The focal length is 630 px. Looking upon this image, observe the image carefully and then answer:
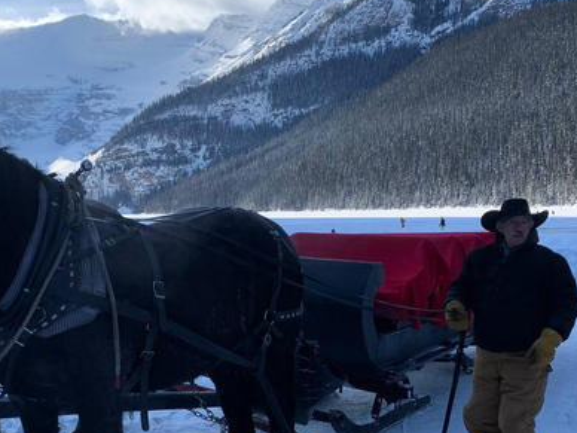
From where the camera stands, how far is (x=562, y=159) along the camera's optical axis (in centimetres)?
7535

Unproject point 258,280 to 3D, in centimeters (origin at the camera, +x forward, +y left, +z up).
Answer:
(419, 21, -42)

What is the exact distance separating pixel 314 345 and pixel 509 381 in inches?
52.0

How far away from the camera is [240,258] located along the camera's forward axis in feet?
13.1

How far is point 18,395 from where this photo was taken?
309 centimetres

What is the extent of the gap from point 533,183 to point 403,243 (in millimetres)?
73491

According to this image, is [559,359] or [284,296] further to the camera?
[559,359]

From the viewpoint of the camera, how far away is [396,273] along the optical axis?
5.90m

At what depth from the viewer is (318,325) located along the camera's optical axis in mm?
5398

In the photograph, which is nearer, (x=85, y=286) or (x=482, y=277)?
(x=85, y=286)

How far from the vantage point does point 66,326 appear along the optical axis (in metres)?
2.96

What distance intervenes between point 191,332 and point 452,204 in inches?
3159

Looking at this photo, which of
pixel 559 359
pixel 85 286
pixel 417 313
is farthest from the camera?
pixel 559 359

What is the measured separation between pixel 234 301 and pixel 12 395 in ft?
4.72

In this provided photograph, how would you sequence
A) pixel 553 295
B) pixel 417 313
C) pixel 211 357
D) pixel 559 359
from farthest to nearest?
pixel 559 359 > pixel 417 313 > pixel 553 295 > pixel 211 357

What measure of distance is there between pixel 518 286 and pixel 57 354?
9.96 feet

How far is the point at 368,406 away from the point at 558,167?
244ft

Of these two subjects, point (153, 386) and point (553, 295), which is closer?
point (153, 386)

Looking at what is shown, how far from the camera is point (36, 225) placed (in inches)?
119

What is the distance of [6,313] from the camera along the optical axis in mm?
2869

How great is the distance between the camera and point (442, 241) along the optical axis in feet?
20.6

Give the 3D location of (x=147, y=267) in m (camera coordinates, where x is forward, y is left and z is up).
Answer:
(3.40, 0.78, -0.28)

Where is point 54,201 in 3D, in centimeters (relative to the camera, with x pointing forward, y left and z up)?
(317, 123, 8)
